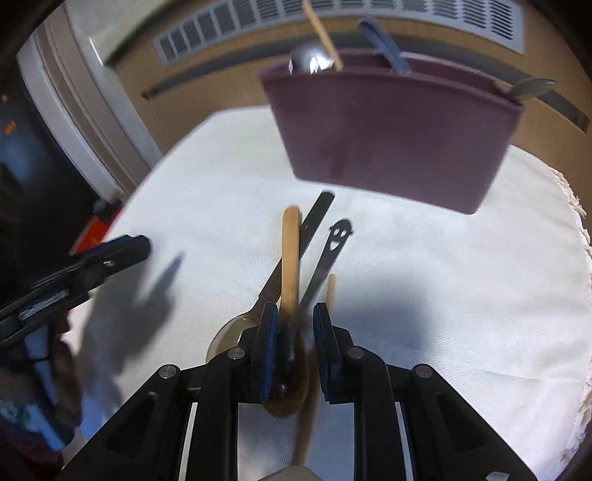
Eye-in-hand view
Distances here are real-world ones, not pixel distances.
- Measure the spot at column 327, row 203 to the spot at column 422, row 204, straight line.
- 8.0 cm
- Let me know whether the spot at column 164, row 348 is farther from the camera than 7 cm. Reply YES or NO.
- YES
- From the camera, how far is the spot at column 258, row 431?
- 10.3 cm
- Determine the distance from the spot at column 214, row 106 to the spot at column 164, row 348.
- 41.9 cm
